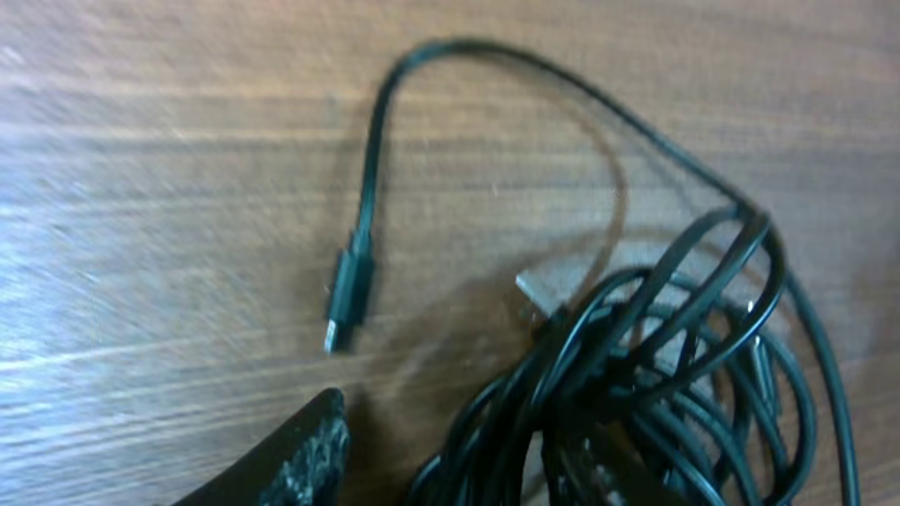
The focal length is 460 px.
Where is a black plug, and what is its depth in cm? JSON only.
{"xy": [352, 287], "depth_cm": 10.7}
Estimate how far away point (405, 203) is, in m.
0.119
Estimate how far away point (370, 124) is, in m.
0.120
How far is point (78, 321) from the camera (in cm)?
9.0
